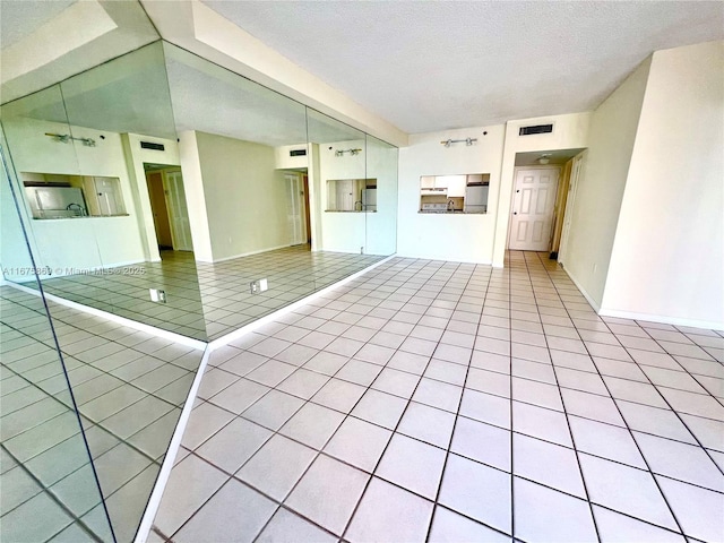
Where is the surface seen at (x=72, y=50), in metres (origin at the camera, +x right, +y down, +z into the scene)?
(-2.02, -1.55, 1.95)

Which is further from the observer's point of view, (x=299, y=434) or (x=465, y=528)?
(x=299, y=434)

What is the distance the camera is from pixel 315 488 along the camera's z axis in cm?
125

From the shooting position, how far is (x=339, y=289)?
4.23m

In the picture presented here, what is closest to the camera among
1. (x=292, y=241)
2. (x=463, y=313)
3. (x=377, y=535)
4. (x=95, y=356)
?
(x=377, y=535)

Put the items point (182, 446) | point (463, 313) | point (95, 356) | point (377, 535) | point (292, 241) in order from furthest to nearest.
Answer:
point (292, 241) → point (463, 313) → point (95, 356) → point (182, 446) → point (377, 535)

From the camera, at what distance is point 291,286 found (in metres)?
4.00

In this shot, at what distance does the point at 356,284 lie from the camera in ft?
14.6

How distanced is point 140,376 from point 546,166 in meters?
7.83

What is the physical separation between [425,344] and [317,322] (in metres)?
1.17

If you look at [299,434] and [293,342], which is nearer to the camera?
[299,434]

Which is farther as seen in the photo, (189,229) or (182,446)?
(189,229)

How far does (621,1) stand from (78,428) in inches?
174

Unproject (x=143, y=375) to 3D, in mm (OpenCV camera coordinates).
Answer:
(-1621, 767, 2064)

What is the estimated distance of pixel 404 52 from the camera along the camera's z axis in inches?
100

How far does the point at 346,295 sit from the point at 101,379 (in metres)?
2.56

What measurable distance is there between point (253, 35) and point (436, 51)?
1.57 metres

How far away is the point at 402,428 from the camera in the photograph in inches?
62.5

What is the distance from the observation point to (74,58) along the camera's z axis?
2.01 m

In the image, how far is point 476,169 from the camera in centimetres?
525

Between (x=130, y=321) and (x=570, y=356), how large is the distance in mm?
4072

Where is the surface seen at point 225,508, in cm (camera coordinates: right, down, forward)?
(-57, 99, 116)

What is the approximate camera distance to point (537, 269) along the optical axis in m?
5.17
